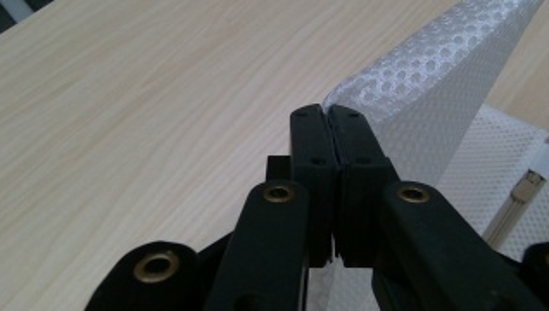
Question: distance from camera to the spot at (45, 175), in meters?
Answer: Maybe 0.301 m.

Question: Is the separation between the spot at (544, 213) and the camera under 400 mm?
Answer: yep

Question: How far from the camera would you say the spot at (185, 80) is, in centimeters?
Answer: About 32.5 cm.

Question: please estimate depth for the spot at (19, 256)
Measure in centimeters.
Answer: 27.4 cm.

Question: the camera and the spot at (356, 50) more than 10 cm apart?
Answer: yep

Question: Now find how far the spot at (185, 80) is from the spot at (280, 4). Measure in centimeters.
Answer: My estimate is 11.7 cm.

